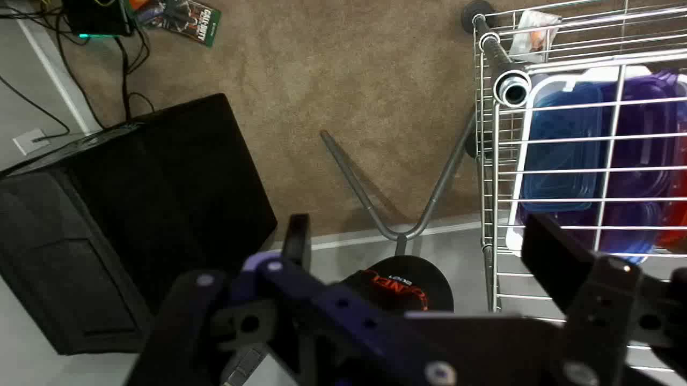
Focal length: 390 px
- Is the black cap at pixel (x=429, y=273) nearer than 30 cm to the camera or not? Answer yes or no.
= no
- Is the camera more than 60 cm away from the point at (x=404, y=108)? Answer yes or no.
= yes
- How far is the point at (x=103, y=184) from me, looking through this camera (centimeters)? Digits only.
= 99.9
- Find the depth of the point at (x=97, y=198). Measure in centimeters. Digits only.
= 97.9
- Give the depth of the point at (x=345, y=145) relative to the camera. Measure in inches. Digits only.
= 58.6
